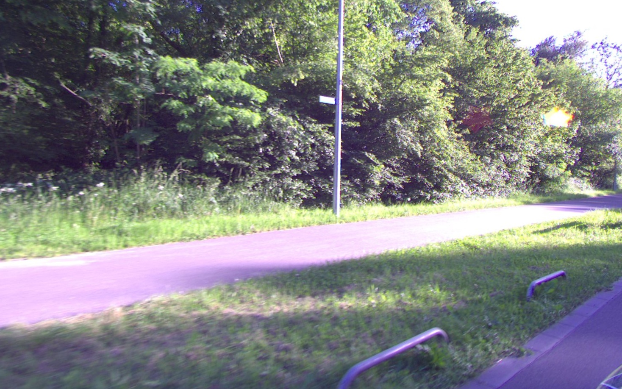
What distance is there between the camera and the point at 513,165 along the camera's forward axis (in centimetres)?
2143

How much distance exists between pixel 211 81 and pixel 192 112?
2860 mm

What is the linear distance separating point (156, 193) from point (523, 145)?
19.0 meters

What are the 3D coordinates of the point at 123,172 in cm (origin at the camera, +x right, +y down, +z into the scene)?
(-482, -54, 1043)

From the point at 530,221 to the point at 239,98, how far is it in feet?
30.3

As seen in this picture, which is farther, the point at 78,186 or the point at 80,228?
the point at 78,186

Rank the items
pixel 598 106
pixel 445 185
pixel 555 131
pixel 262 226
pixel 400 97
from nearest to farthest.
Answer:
pixel 262 226
pixel 400 97
pixel 445 185
pixel 555 131
pixel 598 106

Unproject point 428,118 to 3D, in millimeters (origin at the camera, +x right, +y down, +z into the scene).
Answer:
(4024, -2541, 14785)

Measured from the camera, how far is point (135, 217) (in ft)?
28.9

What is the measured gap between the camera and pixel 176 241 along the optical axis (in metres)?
7.60

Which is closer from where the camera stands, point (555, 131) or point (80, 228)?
point (80, 228)

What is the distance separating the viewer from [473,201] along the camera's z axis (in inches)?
680

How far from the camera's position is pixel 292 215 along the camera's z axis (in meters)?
10.4

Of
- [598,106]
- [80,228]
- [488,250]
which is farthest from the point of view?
[598,106]

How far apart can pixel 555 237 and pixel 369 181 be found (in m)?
5.53

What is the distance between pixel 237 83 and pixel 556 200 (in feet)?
63.2

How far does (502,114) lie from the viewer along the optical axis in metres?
20.7

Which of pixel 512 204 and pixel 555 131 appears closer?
pixel 512 204

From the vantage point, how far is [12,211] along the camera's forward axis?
837 centimetres

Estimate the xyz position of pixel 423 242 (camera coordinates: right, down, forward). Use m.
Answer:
(2.13, 0.87, 8.28)

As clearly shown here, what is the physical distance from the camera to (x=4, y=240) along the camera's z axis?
6.70 m

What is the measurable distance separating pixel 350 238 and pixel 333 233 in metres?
0.62

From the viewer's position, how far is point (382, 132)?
1397cm
